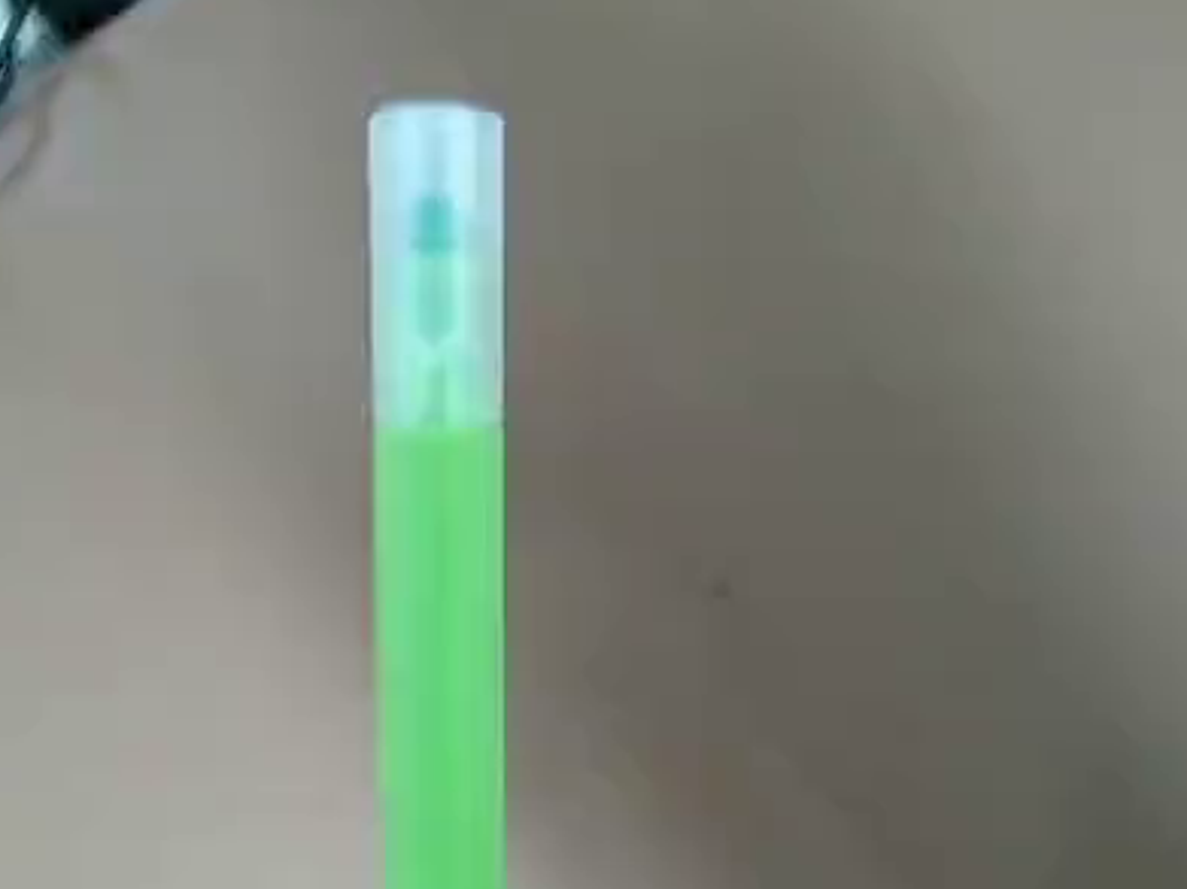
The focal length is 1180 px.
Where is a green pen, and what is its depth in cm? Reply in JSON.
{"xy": [435, 150], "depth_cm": 12.4}
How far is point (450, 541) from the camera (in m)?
0.134
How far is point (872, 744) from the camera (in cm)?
41.2
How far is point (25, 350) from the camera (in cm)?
42.4
